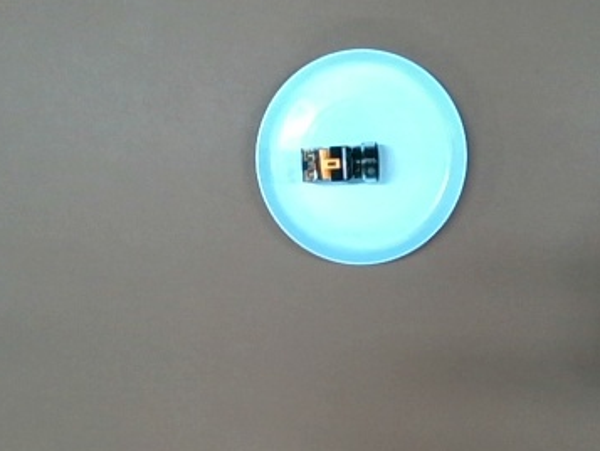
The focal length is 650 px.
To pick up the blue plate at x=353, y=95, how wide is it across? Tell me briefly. Maybe 0.185 m.
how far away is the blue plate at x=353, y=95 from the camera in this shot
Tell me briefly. About 0.572 m from the camera.
